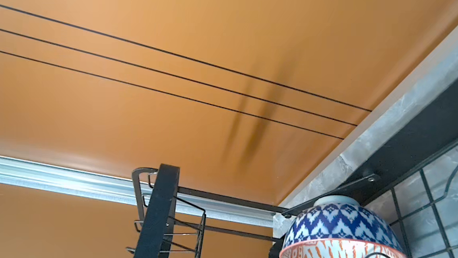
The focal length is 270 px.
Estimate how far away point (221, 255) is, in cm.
66.1
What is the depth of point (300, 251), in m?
0.294
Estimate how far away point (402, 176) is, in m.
0.254
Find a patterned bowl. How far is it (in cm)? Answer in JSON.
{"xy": [336, 232], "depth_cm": 22.1}
